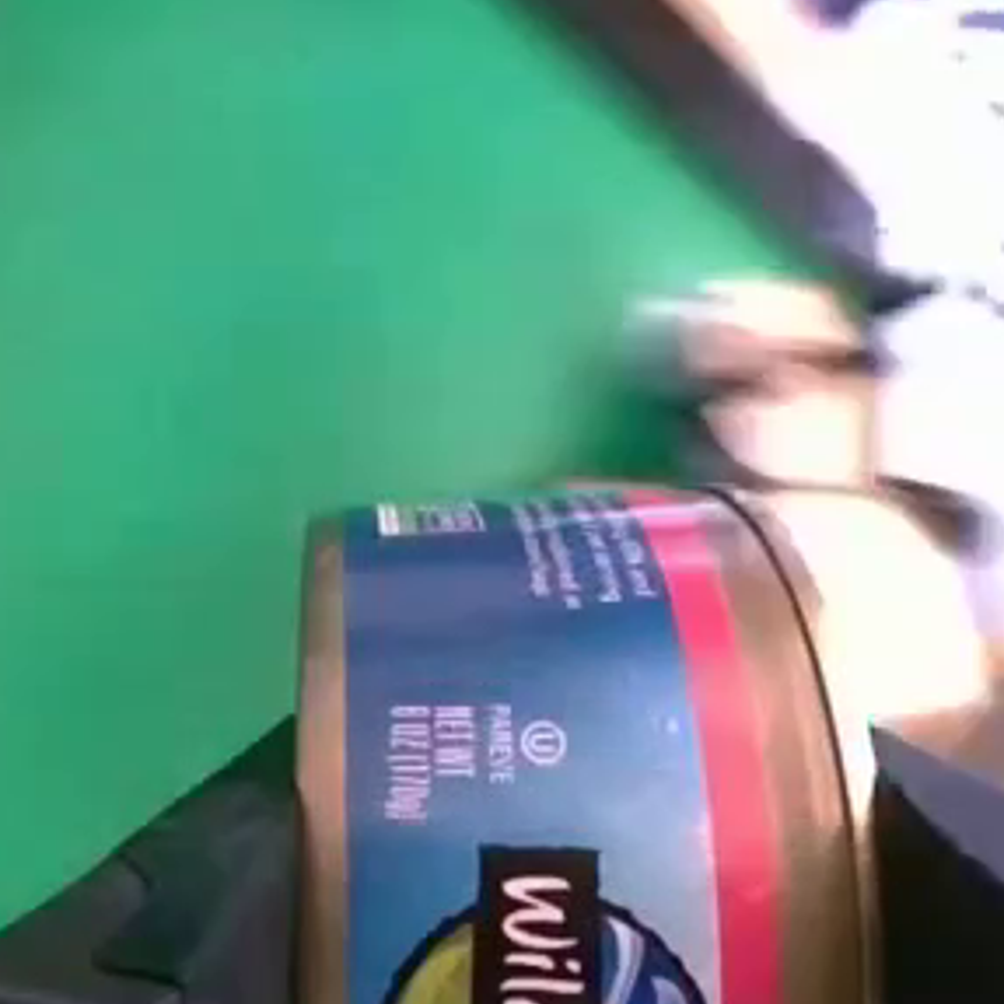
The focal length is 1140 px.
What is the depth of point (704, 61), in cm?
48.9
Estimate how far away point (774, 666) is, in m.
0.09
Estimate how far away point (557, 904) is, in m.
0.08
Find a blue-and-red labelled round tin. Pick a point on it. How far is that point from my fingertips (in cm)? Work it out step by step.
Where the fingertips would meet: at (583, 757), depth ≈ 10.9 cm
Blue-and-red labelled round tin: at (589, 914), depth ≈ 7.9 cm
Ahead = object depth - fingertip depth = 7.9 - 10.9 = -3.0 cm
Right of the fingertips ≈ -0.2 cm
Down from the fingertips ≈ 0.6 cm
Straight-line distance = √(ahead² + right² + down²) = √((-3.0)² + (-0.2)² + 0.6²) = 3.1 cm
